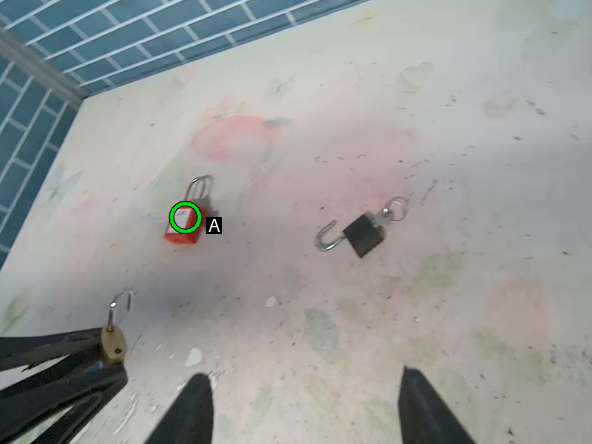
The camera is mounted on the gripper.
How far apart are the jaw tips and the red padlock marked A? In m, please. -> roughly 0.408 m
